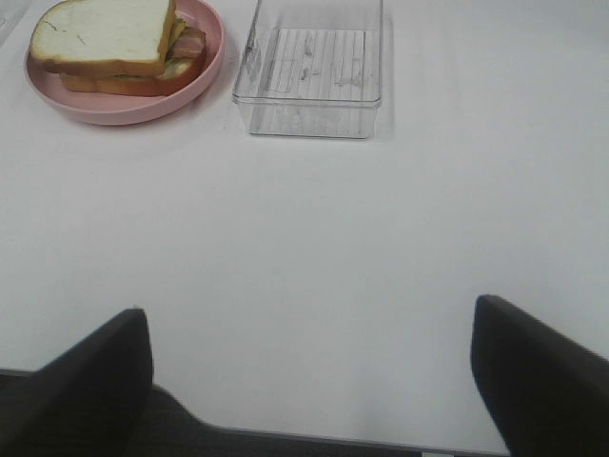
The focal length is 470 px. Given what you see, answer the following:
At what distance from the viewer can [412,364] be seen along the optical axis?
32.7 cm

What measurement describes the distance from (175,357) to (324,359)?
0.344 feet

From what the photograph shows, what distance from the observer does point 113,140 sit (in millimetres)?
459

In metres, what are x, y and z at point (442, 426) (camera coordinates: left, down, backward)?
(-0.088, 0.137, -0.305)

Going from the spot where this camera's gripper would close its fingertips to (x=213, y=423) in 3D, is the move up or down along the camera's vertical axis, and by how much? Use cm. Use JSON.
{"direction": "down", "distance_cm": 10.6}

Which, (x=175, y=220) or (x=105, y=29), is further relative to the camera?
(x=105, y=29)

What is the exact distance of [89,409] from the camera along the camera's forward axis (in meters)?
0.09

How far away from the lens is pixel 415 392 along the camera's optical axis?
0.32m

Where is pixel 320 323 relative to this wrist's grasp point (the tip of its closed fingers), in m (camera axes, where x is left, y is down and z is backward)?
(-0.011, 0.050, -0.226)

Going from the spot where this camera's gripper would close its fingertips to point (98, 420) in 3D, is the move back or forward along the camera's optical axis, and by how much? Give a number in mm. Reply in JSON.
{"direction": "back", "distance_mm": 28}

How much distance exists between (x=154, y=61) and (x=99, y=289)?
21.6cm

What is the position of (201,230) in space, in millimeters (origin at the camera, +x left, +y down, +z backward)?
(86, 16, -396)

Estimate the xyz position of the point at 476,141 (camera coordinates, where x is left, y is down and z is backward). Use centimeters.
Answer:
(-15.7, -6.4, -43.9)

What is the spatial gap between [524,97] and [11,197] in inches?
19.06

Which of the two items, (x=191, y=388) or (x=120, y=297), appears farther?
(x=120, y=297)

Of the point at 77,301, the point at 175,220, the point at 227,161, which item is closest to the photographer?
the point at 77,301

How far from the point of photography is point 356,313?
0.35m

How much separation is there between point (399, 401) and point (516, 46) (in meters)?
0.40

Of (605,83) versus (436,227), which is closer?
(436,227)

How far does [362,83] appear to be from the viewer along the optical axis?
491 millimetres

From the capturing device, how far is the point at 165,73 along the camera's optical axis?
0.47m

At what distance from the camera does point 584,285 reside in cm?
35.5

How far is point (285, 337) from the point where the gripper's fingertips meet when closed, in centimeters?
22.9

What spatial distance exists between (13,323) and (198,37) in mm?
315

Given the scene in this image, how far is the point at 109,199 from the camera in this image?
0.42 metres

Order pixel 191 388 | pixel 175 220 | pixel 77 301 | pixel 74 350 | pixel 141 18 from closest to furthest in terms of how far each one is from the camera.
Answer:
pixel 74 350
pixel 191 388
pixel 77 301
pixel 175 220
pixel 141 18

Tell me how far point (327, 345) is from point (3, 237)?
0.28 meters
